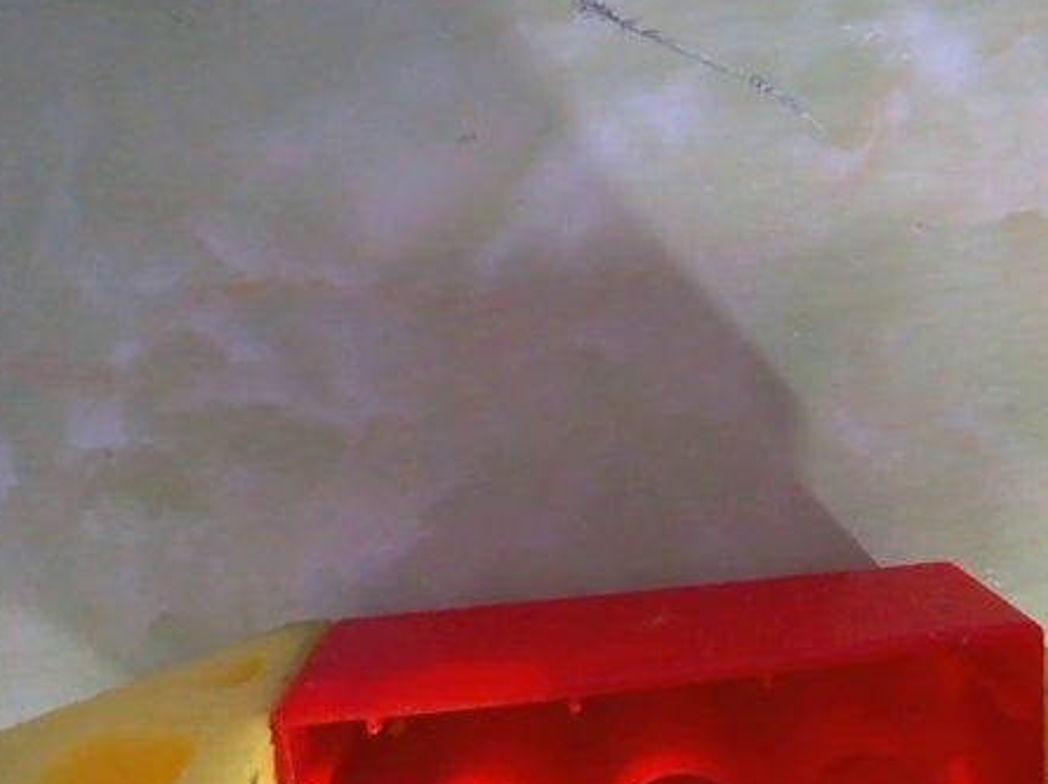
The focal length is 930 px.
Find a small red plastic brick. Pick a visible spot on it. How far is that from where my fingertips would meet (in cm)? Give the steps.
Where the fingertips would meet: pixel (672, 634), depth ≈ 9.5 cm
Small red plastic brick: pixel (790, 745), depth ≈ 8.0 cm
Forward = object depth − fingertip depth = 8.0 − 9.5 = -1.5 cm
Right of the fingertips ≈ 1.0 cm
Down from the fingertips ≈ 0.5 cm
Distance = √(forward² + right² + down²) = √((-1.5)² + 1.0² + 0.5²) = 1.9 cm
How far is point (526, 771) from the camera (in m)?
0.076
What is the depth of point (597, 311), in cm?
9.6
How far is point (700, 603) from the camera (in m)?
0.093
